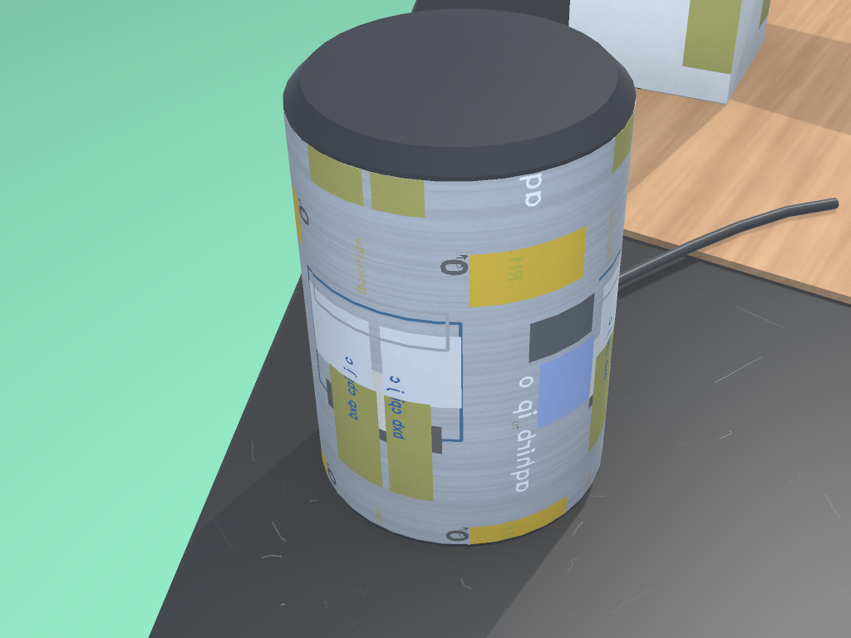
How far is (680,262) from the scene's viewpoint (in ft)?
1.214

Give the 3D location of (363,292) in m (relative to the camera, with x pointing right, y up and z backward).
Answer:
(-0.013, 0.006, -0.233)

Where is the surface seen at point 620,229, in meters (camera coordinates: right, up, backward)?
(0.042, 0.019, -0.244)

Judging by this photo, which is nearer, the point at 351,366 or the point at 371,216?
the point at 371,216

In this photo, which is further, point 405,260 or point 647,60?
point 647,60

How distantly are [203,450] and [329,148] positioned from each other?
988 millimetres

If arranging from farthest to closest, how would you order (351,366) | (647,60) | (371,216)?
(647,60) > (351,366) > (371,216)

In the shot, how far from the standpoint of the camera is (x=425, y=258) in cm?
22.1

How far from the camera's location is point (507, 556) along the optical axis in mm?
274

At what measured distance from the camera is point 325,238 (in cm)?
23.3

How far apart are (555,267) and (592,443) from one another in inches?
2.49

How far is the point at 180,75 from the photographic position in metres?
1.883

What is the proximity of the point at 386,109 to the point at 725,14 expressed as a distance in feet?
0.828

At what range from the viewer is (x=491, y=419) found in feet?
0.810

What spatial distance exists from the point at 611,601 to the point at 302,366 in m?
0.118

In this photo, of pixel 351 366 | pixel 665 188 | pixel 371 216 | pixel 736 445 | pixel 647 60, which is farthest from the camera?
pixel 647 60

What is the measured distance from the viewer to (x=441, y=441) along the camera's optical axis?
0.250 meters

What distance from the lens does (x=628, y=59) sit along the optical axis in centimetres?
45.9

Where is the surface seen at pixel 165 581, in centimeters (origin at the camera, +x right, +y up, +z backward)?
(-23.7, -24.0, -103.4)

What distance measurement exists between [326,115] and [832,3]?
38.9 cm

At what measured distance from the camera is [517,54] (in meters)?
0.242

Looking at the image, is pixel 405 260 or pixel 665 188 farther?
pixel 665 188
